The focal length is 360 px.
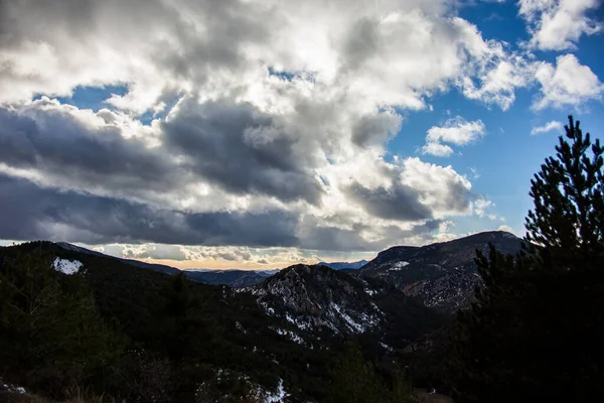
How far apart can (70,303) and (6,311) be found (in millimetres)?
4524

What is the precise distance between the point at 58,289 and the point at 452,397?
83.9 feet

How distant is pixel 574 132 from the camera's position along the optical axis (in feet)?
45.5

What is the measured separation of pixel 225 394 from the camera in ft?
102

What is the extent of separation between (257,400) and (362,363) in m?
13.4

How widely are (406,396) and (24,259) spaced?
119 ft

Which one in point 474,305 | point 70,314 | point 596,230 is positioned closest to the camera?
point 596,230

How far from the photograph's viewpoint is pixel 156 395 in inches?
800

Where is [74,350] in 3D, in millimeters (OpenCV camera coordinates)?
(-15645, 10233, 24812)

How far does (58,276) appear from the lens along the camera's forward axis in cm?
2675

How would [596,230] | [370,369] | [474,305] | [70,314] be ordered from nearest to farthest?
[596,230], [474,305], [70,314], [370,369]

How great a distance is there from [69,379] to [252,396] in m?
16.1

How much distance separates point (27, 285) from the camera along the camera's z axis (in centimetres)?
2184

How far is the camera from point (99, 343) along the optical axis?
28.0 m

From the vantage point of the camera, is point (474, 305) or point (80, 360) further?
point (80, 360)

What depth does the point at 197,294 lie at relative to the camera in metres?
29.2

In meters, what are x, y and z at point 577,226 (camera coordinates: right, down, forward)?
(9.12, 0.82, 11.92)

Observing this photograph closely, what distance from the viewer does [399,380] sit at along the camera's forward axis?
1511 inches

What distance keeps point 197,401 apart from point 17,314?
11.1 meters

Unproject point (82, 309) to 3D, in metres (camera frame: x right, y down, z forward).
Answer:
(-15.91, 7.83, 26.05)

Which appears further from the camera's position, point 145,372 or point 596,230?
point 145,372

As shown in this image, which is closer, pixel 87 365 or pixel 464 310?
pixel 464 310

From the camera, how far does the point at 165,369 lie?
21.5 meters
